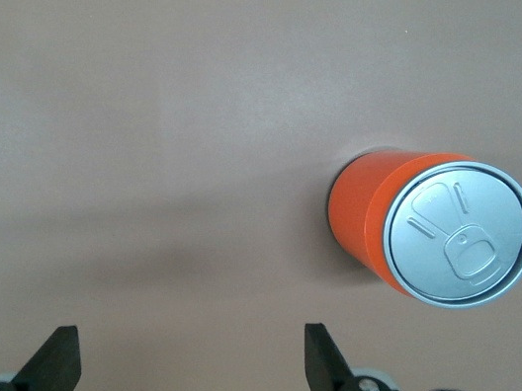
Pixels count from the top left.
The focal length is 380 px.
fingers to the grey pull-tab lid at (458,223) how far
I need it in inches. 14.7in
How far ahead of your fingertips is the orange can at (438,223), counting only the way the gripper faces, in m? 0.251m
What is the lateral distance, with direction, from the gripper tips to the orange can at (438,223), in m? 0.255m to the right
